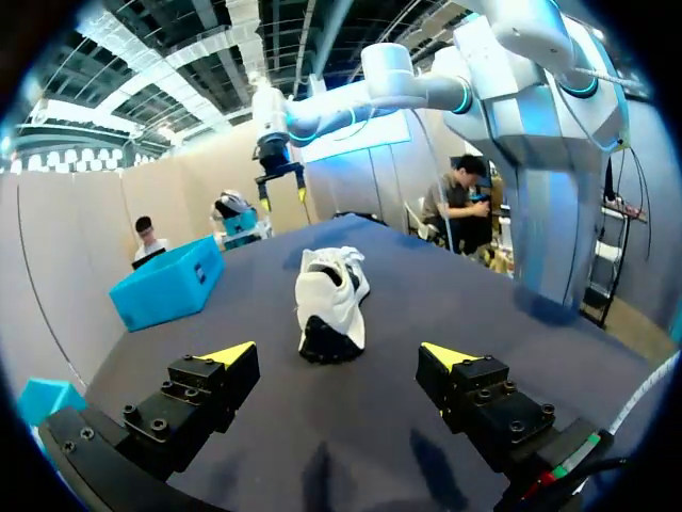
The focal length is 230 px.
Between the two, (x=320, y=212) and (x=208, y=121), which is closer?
(x=320, y=212)

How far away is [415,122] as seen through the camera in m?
1.981

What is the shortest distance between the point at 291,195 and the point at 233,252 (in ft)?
4.966

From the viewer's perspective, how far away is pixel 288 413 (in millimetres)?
210

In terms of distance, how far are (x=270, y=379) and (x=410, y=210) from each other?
6.929ft

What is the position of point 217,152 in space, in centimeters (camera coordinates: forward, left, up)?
(208.4, 138.6, 124.4)

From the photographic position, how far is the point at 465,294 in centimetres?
34.6

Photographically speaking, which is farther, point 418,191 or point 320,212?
point 320,212

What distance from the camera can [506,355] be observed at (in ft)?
0.670

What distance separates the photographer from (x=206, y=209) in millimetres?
2324

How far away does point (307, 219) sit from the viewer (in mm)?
2481

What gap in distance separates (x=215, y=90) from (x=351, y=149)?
484.7cm

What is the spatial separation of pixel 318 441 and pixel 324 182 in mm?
2394

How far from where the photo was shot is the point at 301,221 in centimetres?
249.2

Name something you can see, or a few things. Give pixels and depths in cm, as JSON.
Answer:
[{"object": "shoe", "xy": [331, 303], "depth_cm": 25.8}]

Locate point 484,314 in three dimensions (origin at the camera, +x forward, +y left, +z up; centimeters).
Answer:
(28.7, -22.1, -8.1)

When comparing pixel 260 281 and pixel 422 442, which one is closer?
pixel 422 442

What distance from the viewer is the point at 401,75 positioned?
37.4 cm
